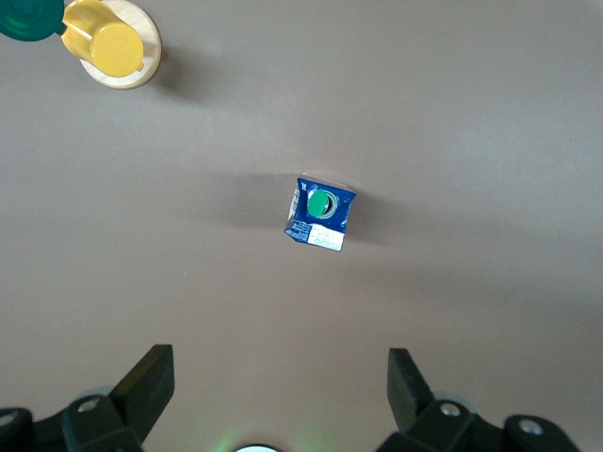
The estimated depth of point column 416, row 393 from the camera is 11.6 centimeters.
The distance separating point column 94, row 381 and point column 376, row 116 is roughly 70.7 centimeters.
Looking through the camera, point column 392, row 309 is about 64.6 centimeters away.
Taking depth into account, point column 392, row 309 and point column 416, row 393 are 55.0 centimeters apart.
